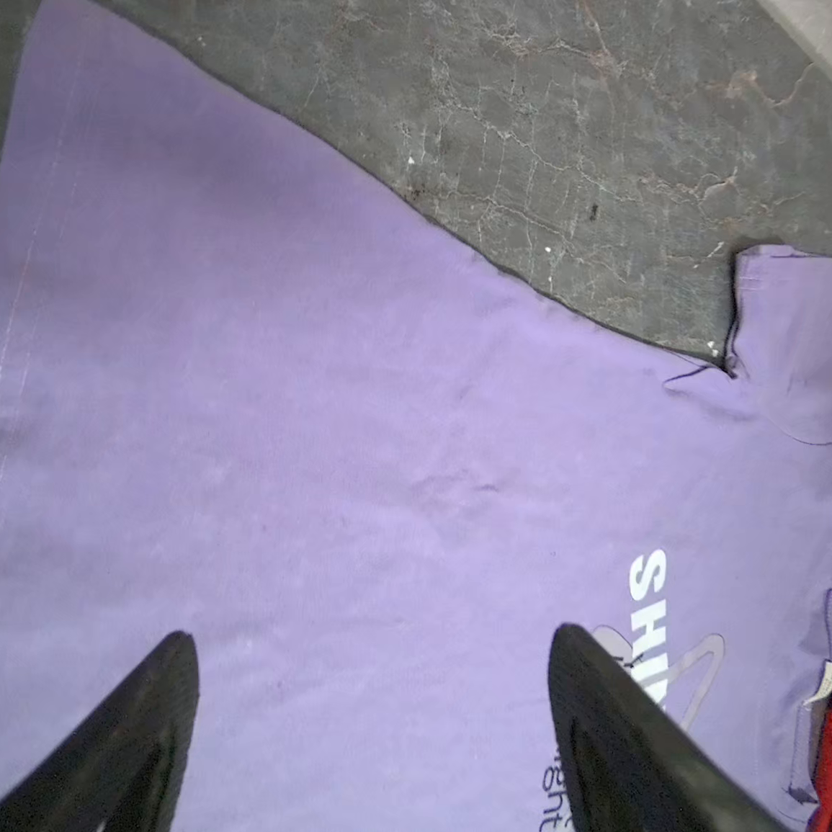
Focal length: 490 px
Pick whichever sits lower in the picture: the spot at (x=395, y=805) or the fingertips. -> the spot at (x=395, y=805)
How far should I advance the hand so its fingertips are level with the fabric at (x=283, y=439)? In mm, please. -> 107
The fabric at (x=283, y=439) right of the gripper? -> no
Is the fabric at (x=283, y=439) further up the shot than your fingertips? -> yes
